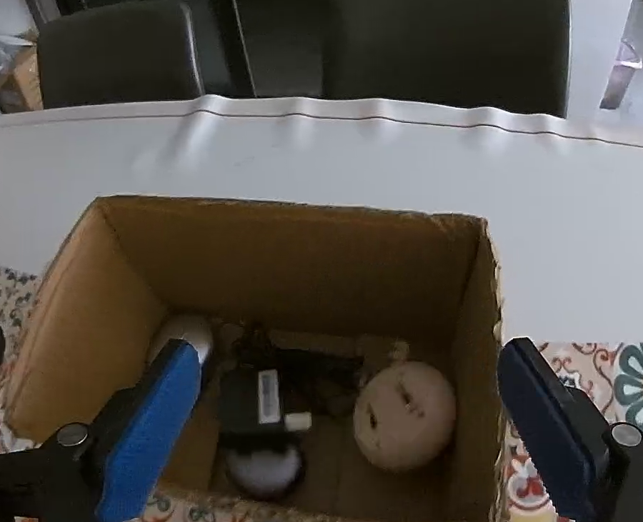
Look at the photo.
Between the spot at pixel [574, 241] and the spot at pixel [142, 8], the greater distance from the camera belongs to the spot at pixel [142, 8].
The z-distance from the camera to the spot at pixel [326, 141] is 47.7 cm.
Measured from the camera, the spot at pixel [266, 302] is 30.6 cm away.
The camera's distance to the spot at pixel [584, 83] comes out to 122.1 cm.
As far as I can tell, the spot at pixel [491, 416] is 16.4 cm from the camera.
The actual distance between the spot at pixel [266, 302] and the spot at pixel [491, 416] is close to 18.2 cm.
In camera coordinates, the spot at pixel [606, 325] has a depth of 31.7 cm.
